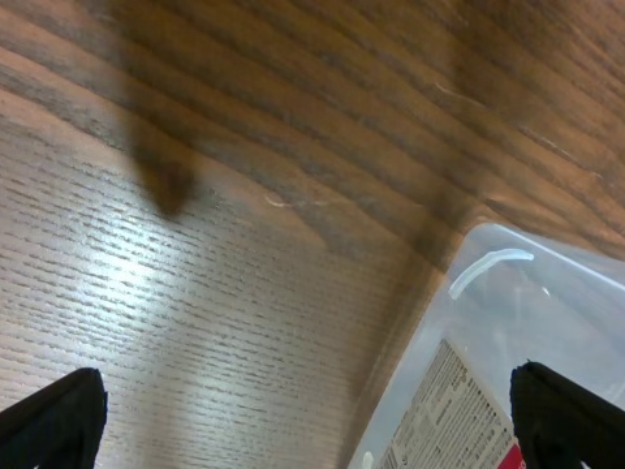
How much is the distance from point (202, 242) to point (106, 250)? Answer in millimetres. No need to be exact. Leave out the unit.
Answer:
31
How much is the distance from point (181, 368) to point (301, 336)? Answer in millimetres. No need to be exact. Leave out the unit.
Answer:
48
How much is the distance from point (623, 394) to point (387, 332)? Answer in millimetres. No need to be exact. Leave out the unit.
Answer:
155
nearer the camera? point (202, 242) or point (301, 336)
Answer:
point (202, 242)
